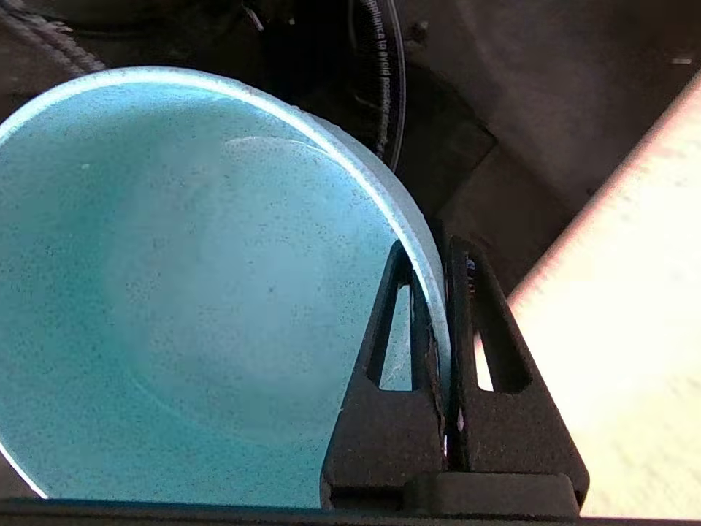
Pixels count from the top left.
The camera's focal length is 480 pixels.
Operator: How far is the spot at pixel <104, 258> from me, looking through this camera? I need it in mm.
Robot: 178 mm
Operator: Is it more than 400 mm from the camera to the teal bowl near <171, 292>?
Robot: Nope
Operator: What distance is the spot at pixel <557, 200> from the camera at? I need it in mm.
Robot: 184 mm
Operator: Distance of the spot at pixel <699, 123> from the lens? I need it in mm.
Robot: 181 mm
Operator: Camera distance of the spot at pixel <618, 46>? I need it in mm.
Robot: 173 mm
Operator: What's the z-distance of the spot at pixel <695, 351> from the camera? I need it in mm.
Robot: 201 mm
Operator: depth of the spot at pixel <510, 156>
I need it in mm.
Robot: 180 mm
